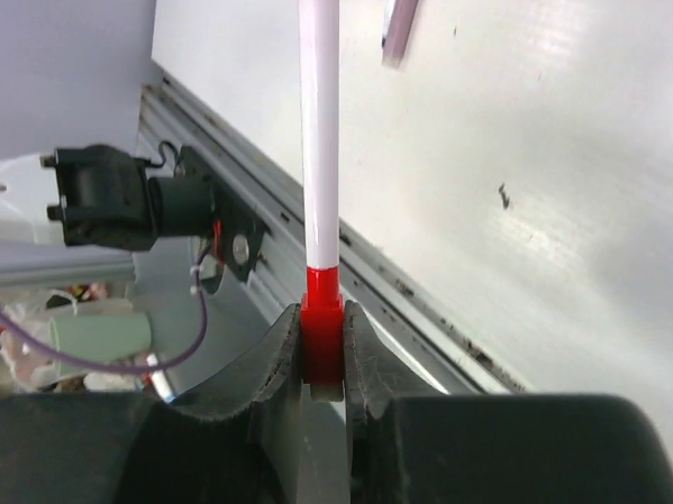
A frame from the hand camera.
Query: Let me know the depth of point (449, 390). In inches, please. No need to be exact.
Result: 10
Query: Let me know the depth of point (83, 46). In inches, please. No need to be exact.
Result: 23
Query: Let me know the depth of point (490, 134). In inches, please. No need to be exact.
Result: 9
Query: Let me know the depth of point (379, 340). In inches, please. No need to be exact.
Result: 4
